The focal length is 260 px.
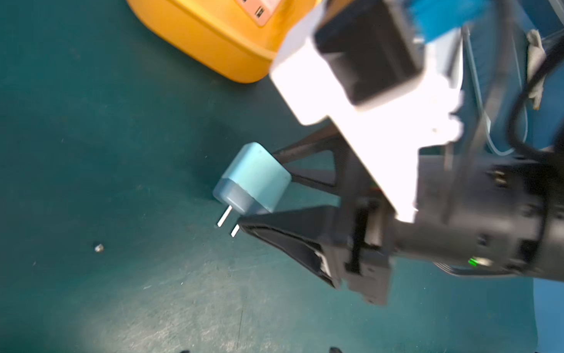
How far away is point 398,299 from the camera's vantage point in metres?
0.347

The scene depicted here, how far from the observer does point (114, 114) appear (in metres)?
0.197

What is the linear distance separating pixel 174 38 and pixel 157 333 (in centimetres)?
22.5

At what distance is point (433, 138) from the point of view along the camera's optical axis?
4.51 inches

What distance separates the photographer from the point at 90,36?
7.69 inches

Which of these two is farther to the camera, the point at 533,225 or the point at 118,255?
the point at 118,255

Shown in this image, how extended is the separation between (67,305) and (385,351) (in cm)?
35.0

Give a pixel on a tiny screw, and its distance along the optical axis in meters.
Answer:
(98, 247), 0.178 meters

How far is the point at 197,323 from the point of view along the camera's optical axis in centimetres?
20.8

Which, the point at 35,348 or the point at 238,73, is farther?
the point at 238,73

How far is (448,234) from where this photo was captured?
0.431 feet

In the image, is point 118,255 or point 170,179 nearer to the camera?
point 118,255

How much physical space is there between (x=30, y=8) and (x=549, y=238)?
32.9 centimetres

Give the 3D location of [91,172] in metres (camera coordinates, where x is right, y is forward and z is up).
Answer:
(-0.143, 0.183, 0.003)

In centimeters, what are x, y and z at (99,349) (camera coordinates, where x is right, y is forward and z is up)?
(-13.6, 17.0, -12.0)

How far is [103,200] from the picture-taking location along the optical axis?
185 millimetres

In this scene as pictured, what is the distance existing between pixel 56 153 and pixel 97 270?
8.5 centimetres

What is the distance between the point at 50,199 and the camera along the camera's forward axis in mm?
168
